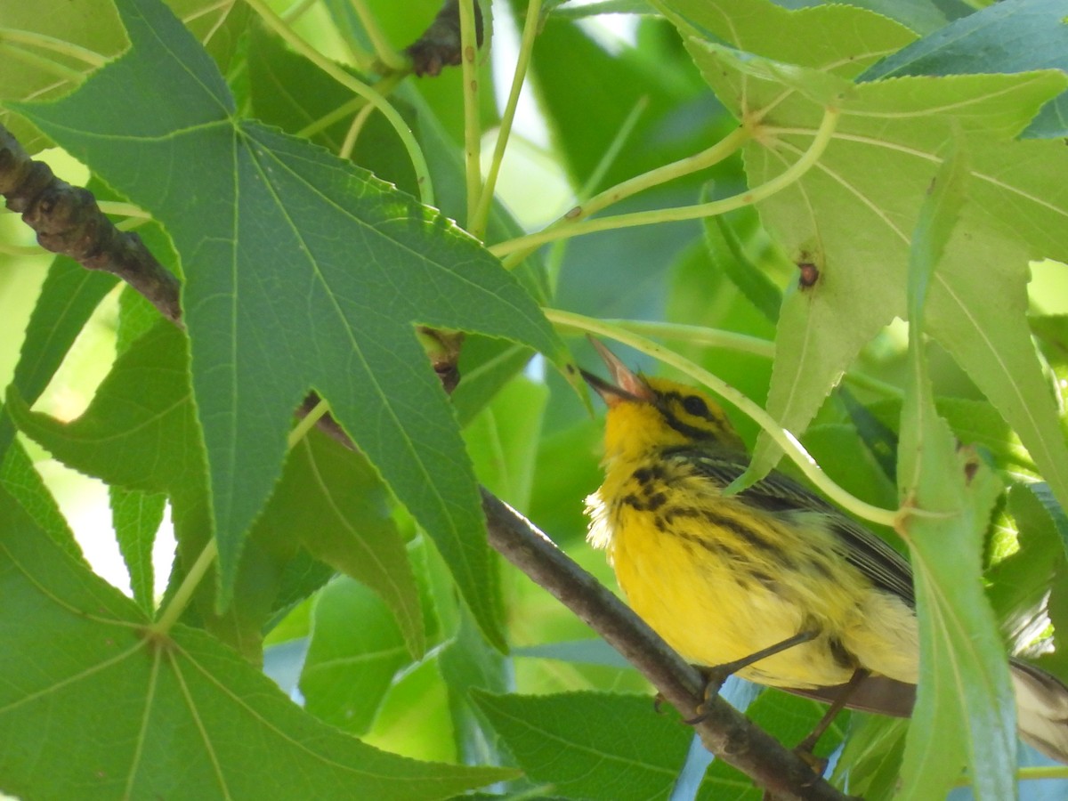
Tell me the actual length of the leaf petiole near column 678, row 212. Answer: 5.6 cm
Tell me the actual length of the yellow-green stem near column 737, row 401. Answer: 6.5 cm
Tell me how wide the yellow-green stem near column 737, row 401 is. Answer: 0.2 cm
Please report the distance between the lens and the yellow-green stem near column 737, row 401. Answer: 31.9 cm
The yellow-green stem near column 737, row 401 is how far from the leaf petiole near column 678, row 212? Answer: 3.2 cm
